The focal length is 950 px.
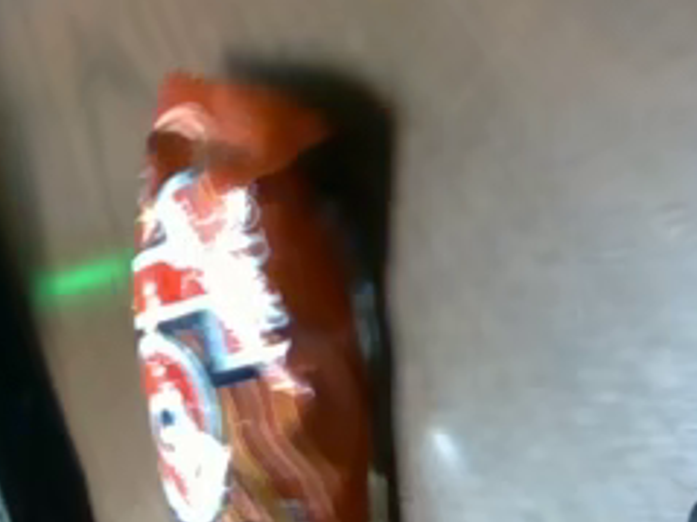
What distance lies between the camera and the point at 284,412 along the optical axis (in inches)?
5.72

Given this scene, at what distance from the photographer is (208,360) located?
0.501 feet

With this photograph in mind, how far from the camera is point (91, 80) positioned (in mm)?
232

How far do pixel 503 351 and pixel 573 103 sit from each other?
0.109ft

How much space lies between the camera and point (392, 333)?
0.142 meters

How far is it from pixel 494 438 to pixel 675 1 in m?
0.059

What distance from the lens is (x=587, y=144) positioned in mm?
103

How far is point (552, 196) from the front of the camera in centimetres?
10.9

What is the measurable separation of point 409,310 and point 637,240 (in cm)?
4.2

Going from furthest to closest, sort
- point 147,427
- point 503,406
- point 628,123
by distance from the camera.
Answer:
point 147,427 → point 503,406 → point 628,123

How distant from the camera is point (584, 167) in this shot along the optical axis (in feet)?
0.340

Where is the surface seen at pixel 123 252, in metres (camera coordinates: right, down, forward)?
(-0.058, -0.002, 0.240)

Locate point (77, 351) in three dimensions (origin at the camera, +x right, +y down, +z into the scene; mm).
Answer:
(-89, 30, 302)

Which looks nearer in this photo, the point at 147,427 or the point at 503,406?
the point at 503,406

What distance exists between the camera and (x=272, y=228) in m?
0.140

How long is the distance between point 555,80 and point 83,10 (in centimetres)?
15.7

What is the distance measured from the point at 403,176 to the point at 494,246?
1.9 centimetres

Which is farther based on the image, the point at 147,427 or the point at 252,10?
the point at 147,427

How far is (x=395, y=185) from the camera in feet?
0.436

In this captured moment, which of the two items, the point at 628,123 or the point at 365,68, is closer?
the point at 628,123

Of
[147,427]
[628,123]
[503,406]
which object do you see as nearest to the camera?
[628,123]

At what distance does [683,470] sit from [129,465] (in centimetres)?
20.7

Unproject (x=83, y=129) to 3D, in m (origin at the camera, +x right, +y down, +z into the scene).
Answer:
(-0.072, -0.035, 0.248)
